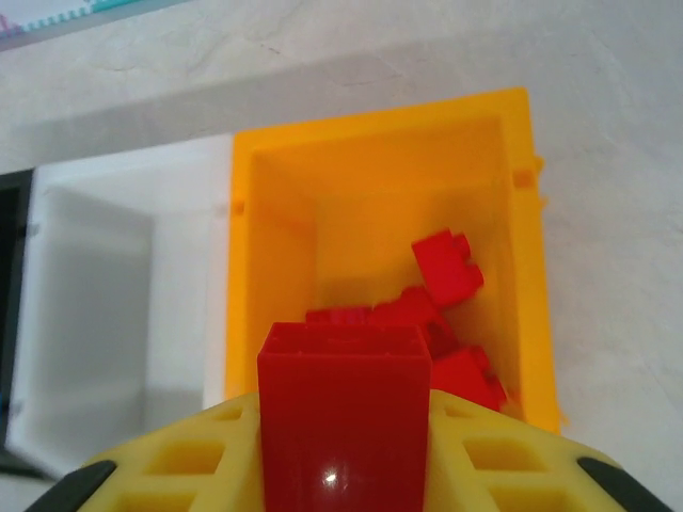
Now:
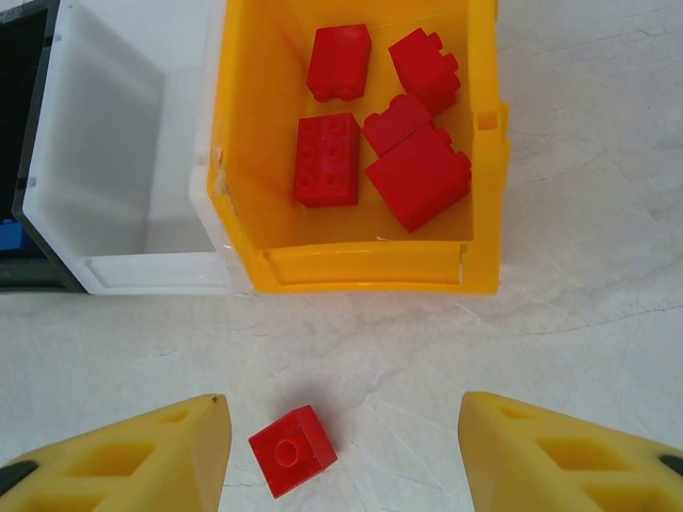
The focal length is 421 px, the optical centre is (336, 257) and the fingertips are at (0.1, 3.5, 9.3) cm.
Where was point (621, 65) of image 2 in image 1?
[663, 269]
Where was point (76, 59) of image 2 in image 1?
[56, 248]
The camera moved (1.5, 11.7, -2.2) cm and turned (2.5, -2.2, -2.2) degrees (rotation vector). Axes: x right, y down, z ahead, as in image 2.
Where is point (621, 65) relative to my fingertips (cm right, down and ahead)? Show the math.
Match in image 1: (663, 269)
Lens distortion: small
With the camera's turn undone = (663, 269) rotated by (-2.5, 2.2, 2.2) degrees = (690, 301)
Parallax in y = 301 - 65 = 236 px
Pixels from centre = 301 - 257 = 44 px
Depth = (focal length * move down - pixels from centre * move ahead) / parallax = (421 * 11.7 - 44 * (-2.2)) / 236 = (4925.7 - (-96.8)) / 236 = 5022.5 / 236 = 21.3 cm
Right of the camera: about 14.6 cm
Down from the camera: about -9.9 cm
From the fingertips = (right, down, depth) - fingertips = (14.6, -9.9, 21.3) - (0.1, 3.5, 9.3) = (14.5, -13.4, 12.0) cm
Would closing now pinch that exact spot? no
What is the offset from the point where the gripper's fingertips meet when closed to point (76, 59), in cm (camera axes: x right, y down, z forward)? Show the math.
Match in image 1: (56, 248)
Lens distortion: small
With the camera's turn undone = (56, 248) rotated by (-2.5, 2.2, 2.2) degrees = (79, 256)
Parallax in y = 256 - 59 = 197 px
Pixels from centre = 256 - 257 = -1 px
Depth = (focal length * move down - pixels from centre * move ahead) / parallax = (421 * 11.7 - (-1) * (-2.2)) / 197 = (4925.7 - 2.2) / 197 = 4923.5 / 197 = 25.0 cm
Right of the camera: about -15.7 cm
Down from the camera: about -12.0 cm
From the fingertips = (right, down, depth) - fingertips = (-15.7, -12.0, 25.0) - (0.1, 3.5, 9.3) = (-15.8, -15.5, 15.7) cm
Would closing now pinch that exact spot? no
